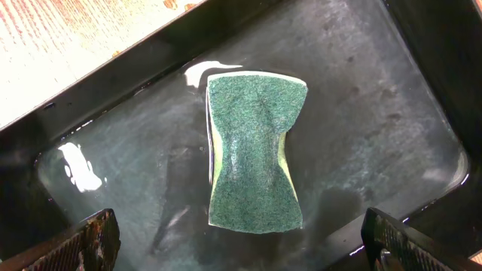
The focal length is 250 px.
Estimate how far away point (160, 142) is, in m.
0.16
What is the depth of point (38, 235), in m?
0.14
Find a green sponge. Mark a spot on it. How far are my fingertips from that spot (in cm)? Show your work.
Where the fingertips would meet: pixel (239, 222), depth ~ 9.5 cm
Green sponge: pixel (254, 102), depth ~ 12.4 cm
Forward = object depth - fingertip depth = 12.4 - 9.5 = 2.9 cm
Right of the fingertips ~ 0.8 cm
Down from the fingertips ~ -5.1 cm
Straight-line distance = sqrt(forward**2 + right**2 + down**2) = sqrt(2.9**2 + 0.8**2 + (-5.1)**2) = 5.9 cm
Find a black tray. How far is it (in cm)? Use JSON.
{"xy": [377, 153], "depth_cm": 16.5}
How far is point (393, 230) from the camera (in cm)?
7.7
